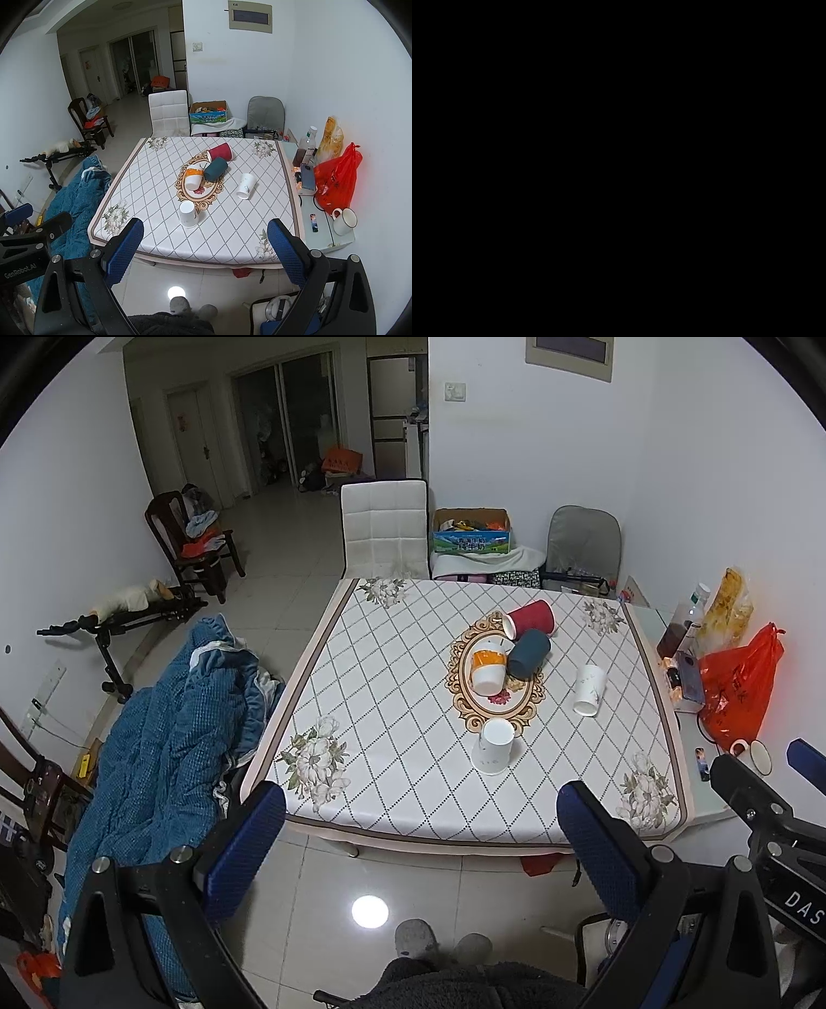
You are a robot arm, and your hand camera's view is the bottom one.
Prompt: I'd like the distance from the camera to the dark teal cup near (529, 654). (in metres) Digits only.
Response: 0.651

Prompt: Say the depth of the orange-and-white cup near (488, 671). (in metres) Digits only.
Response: 0.621

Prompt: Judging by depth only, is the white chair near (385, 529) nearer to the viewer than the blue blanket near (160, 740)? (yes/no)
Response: no

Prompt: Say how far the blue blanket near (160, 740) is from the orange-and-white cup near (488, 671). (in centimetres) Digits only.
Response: 112.2

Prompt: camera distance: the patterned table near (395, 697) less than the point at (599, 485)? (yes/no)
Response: yes

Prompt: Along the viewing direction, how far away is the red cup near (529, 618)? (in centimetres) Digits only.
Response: 71.6

